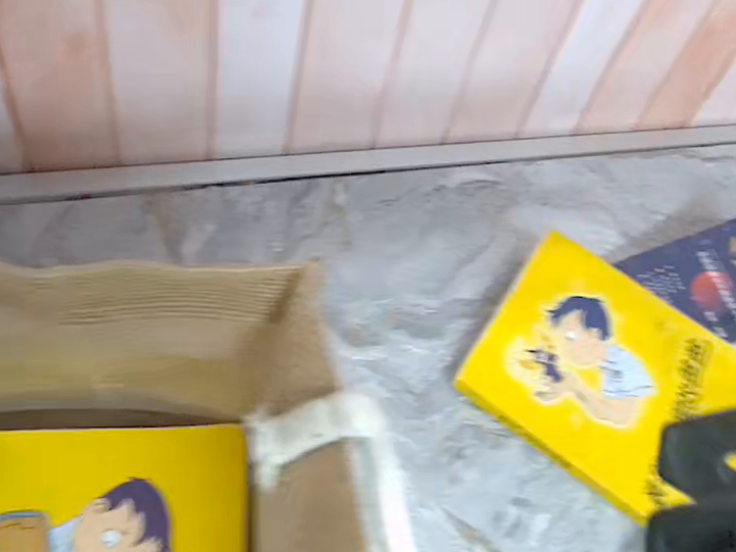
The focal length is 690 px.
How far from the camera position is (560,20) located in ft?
1.804

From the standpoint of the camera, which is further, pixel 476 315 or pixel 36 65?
pixel 476 315

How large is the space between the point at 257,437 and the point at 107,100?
0.348 metres

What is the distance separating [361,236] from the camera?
1.741 feet

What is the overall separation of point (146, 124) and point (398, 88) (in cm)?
19.7

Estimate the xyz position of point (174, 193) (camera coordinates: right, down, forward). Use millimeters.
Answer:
(-145, -57, 513)

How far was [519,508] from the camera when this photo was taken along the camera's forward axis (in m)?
0.450

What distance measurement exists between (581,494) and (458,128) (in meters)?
0.308

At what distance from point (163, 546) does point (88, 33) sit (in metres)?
0.309

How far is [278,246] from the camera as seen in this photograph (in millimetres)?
509

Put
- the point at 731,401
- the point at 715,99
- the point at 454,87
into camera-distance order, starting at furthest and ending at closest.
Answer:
1. the point at 715,99
2. the point at 454,87
3. the point at 731,401

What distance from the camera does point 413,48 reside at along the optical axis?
53.0cm

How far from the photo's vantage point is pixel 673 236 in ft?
1.966

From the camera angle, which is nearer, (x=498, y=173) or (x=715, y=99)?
(x=498, y=173)

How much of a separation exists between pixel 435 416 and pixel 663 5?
368 millimetres

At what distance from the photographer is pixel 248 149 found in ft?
1.823

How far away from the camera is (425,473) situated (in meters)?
0.449

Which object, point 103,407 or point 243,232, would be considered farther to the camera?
point 243,232

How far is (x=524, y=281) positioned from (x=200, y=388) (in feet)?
0.971

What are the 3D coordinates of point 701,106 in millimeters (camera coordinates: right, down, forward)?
(330, -156, 684)

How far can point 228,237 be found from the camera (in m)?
0.503

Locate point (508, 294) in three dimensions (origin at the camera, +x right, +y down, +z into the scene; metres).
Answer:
(0.104, 0.014, 0.507)

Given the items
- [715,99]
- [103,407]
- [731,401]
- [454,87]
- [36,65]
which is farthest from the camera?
[715,99]
